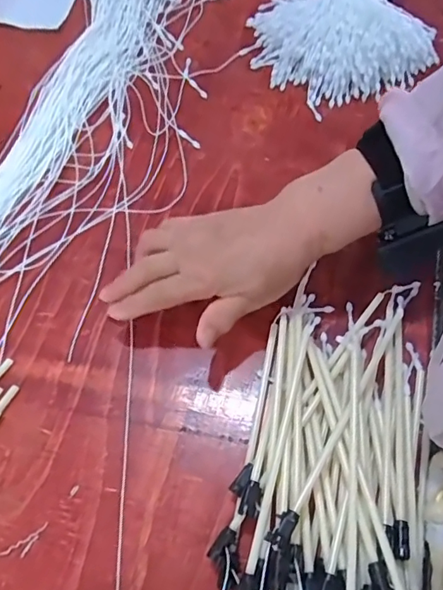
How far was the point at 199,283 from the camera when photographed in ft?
1.248

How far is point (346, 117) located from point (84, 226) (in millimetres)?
291

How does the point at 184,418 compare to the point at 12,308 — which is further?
the point at 12,308

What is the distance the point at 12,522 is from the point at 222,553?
15.5 centimetres

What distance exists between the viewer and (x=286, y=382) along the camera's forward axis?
38.6 centimetres

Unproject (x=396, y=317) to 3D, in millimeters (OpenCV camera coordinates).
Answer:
(142, 19, 392)

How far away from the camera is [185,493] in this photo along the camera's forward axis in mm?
359

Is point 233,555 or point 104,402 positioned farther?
point 104,402

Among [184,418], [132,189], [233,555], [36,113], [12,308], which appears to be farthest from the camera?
[36,113]

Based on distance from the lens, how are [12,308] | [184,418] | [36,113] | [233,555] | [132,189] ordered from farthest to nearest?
[36,113], [132,189], [12,308], [184,418], [233,555]

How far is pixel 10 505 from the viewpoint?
14.48 inches

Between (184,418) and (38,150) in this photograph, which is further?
(38,150)

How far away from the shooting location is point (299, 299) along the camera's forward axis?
0.424 m

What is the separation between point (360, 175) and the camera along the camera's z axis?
360mm

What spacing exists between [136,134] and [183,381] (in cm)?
28.4

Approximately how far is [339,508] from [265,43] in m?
0.517

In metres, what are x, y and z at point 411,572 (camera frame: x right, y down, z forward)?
(0.122, 0.179, 0.294)

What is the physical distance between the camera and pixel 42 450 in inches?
15.27

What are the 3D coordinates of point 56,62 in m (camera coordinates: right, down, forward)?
(-0.182, -0.258, 0.625)

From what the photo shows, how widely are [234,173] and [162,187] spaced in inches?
2.83

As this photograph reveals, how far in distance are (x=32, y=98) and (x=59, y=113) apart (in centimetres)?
4.9

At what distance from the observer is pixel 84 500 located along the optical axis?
0.364m

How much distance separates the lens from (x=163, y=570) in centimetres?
33.2
